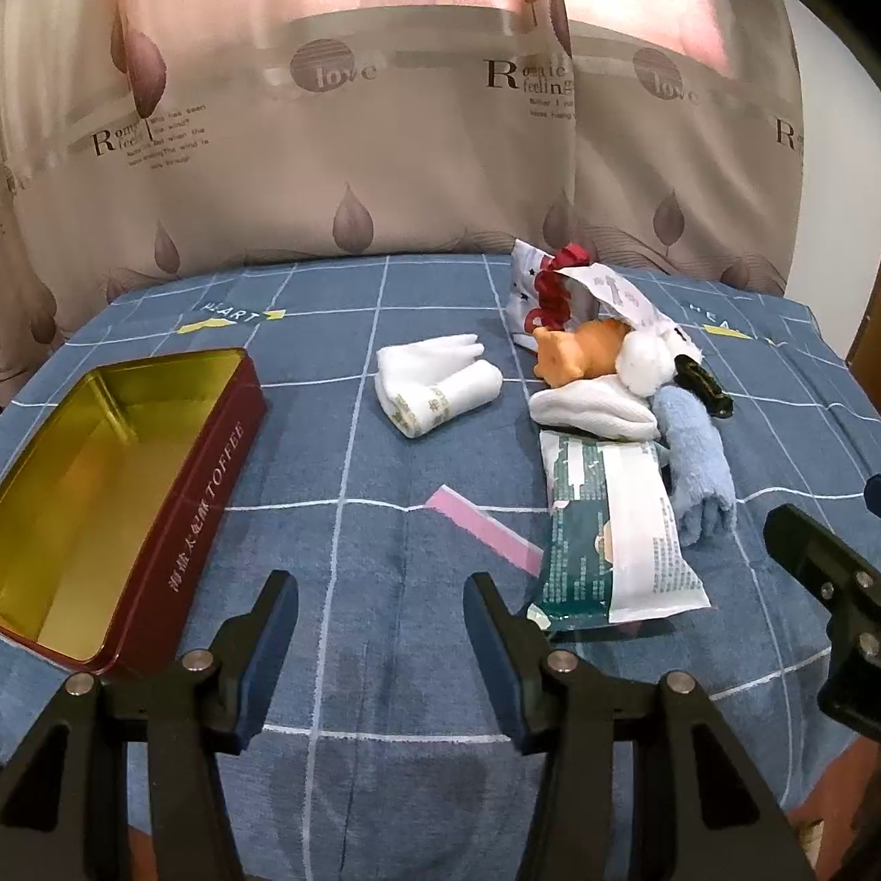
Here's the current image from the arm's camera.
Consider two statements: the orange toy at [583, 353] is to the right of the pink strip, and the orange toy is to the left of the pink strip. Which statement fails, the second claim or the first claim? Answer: the second claim
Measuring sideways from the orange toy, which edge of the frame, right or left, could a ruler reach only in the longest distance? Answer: left
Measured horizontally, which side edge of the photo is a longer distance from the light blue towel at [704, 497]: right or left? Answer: left
